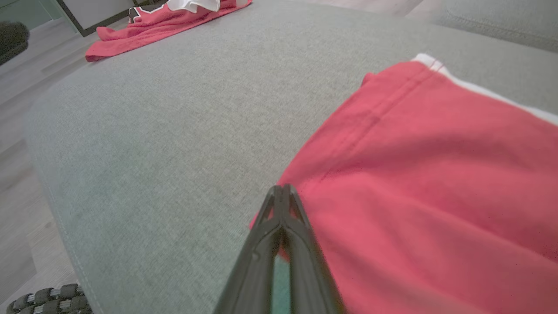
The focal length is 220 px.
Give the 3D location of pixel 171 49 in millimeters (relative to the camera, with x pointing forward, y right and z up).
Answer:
(300, -153, 178)

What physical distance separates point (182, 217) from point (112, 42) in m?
0.372

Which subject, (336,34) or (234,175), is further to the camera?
(336,34)

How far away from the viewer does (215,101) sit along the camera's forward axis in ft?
0.692

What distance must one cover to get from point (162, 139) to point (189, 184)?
0.212 feet

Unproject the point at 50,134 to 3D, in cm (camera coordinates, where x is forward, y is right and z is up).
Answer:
(25.8, -28.9, 5.1)

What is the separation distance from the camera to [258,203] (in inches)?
5.72

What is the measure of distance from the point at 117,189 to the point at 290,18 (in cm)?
30.8

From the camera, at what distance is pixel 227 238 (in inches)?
5.45

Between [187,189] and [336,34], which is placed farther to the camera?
[336,34]

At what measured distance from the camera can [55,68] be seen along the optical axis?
4.258 ft

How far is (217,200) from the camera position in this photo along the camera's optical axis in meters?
0.154

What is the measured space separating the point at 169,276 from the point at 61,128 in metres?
0.264

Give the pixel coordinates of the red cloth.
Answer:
[427, 182]

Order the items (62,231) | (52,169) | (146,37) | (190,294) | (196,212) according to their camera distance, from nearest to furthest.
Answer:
(190,294) → (196,212) → (62,231) → (52,169) → (146,37)

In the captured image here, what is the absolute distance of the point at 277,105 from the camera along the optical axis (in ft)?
0.628

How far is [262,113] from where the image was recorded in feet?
0.620

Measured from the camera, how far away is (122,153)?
0.203 meters
